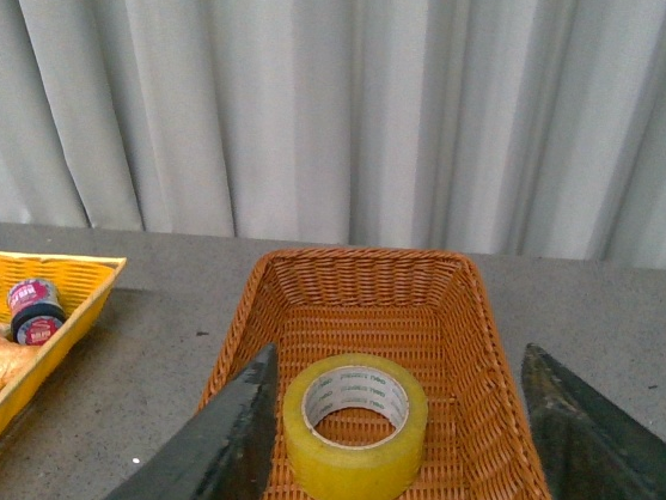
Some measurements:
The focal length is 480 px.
Give a pixel on any basket, and its distance along the optical axis in mm.
column 452, row 339, 486 mm
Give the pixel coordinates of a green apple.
I can't answer that: there isn't a green apple in the photo.
For this photo, is the point at column 344, row 169 or the tape closer to the camera?
It's the tape.
Camera distance of the point at column 366, row 268? (Unit: mm)
551 mm from the camera.
